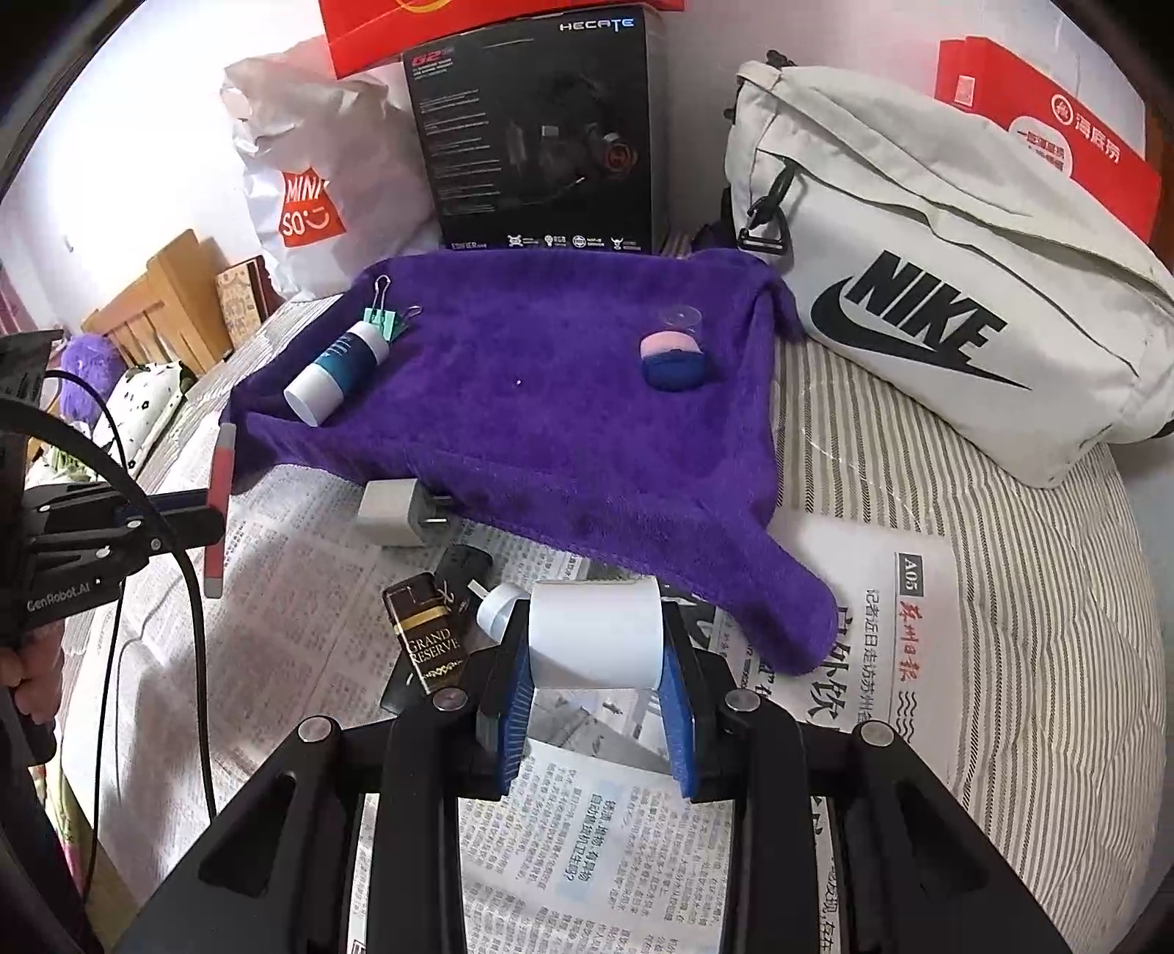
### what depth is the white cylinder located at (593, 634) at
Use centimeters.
10.5

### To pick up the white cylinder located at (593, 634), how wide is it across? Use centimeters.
3.2

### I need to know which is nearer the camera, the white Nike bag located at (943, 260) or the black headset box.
white Nike bag

